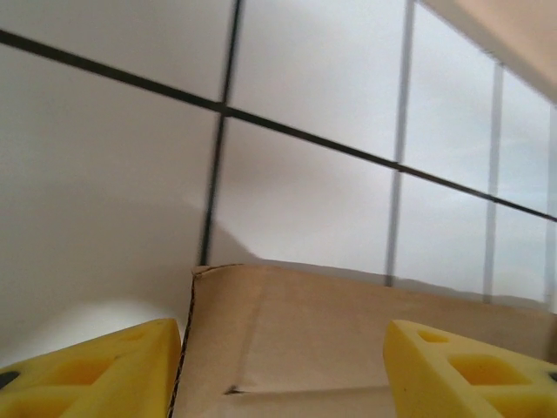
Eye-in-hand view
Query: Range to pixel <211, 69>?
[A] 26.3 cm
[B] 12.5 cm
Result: B
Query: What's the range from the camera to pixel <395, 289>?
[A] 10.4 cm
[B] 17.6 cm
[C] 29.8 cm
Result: B
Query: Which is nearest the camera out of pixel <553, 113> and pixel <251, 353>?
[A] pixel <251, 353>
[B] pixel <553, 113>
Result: A
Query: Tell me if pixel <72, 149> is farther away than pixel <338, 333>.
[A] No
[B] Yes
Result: A
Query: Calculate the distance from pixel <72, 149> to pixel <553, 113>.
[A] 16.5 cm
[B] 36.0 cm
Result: B
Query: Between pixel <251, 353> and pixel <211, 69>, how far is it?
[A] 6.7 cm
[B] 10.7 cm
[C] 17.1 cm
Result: B
